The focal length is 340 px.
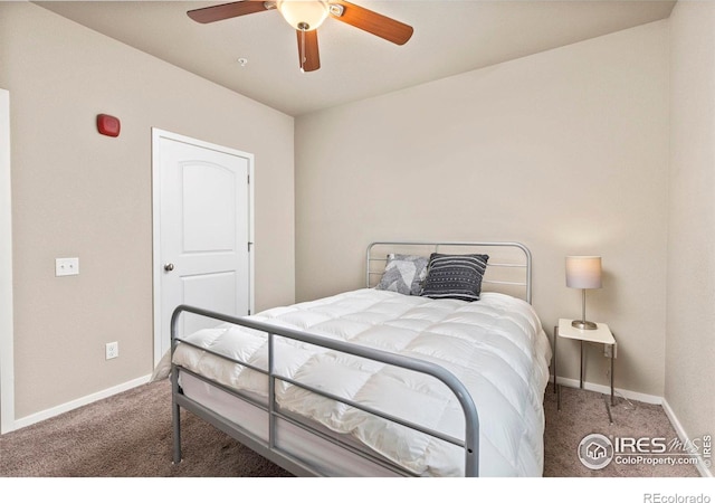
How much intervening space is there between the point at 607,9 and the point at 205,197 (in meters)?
3.23

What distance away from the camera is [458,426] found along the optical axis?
0.93 metres

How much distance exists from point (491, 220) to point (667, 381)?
5.11ft

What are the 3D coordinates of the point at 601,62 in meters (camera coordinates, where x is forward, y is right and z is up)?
(2.39, 1.72, 1.33)

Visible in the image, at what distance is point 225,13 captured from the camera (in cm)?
170

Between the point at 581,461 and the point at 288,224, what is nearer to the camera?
the point at 581,461

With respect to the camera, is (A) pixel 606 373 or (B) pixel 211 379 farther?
(A) pixel 606 373

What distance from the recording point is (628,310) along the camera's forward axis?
236 cm

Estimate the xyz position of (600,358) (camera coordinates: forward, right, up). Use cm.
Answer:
(246, 176, -77)

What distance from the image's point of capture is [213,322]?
309 centimetres

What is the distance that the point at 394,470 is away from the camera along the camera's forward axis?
37.7 inches

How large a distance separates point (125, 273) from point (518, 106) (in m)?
3.29

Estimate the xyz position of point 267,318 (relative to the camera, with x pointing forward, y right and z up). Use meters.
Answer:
(1.83, -0.48, -0.36)

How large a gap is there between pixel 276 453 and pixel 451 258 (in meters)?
1.91

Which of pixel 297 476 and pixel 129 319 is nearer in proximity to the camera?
pixel 297 476

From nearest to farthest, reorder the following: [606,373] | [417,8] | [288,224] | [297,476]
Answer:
[297,476]
[417,8]
[606,373]
[288,224]

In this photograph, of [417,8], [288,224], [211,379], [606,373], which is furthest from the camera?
[288,224]

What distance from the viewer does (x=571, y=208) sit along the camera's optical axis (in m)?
2.52

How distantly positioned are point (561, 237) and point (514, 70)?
1369mm

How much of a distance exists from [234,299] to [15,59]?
2244 millimetres

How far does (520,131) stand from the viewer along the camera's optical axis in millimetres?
2697

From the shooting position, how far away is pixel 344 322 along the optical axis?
5.86ft

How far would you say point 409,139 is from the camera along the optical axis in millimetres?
3215
